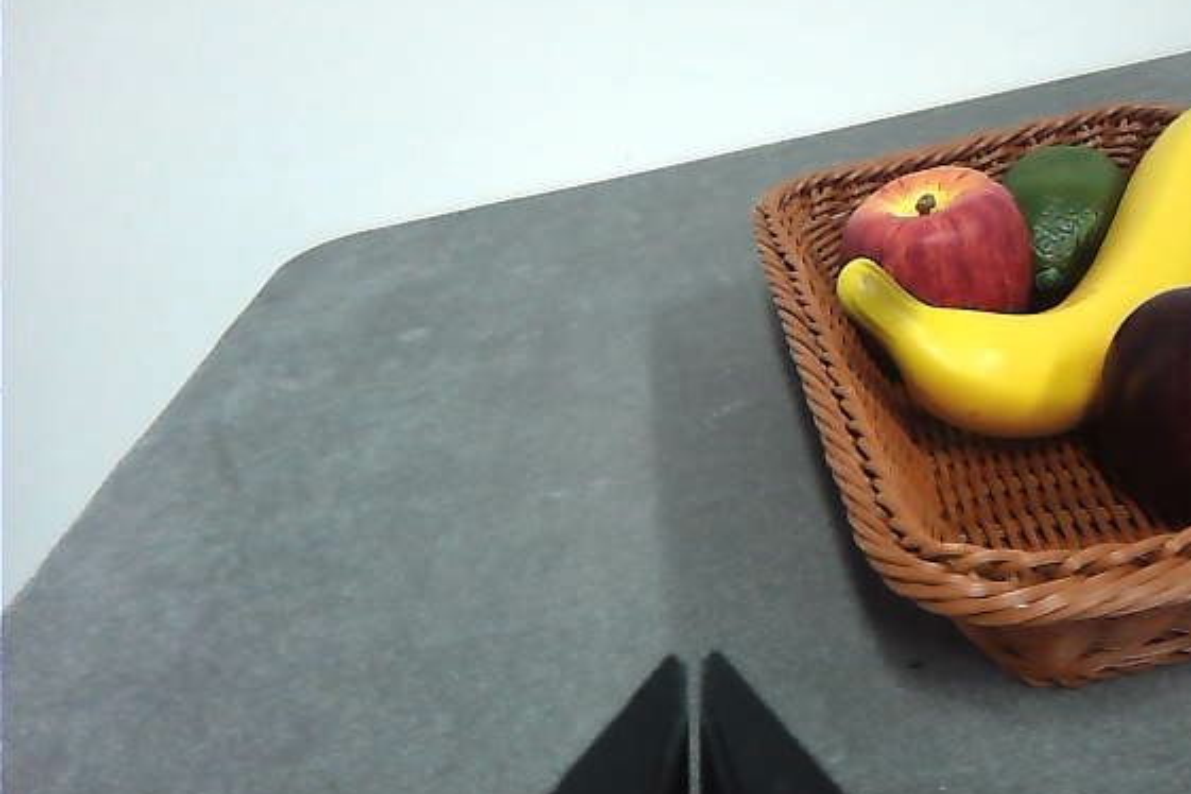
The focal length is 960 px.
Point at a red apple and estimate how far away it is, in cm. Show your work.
Pixel: (945, 228)
Opposite edges: (843, 238), (1030, 238)
Size in pixels = 1030 - 843 = 187 px
Physical size ≈ 6.5 cm
Distance = focal length · physical size / size in pixels = 960 · 6.5 / 187 = 33.4 cm
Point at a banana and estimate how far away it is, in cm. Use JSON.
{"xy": [998, 374], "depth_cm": 29.5}
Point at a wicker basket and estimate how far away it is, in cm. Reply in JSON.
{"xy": [1068, 587], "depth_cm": 20.5}
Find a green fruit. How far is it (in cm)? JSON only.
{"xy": [1064, 185], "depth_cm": 37.5}
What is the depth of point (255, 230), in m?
0.709
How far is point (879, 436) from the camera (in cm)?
27.2
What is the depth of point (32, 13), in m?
0.624
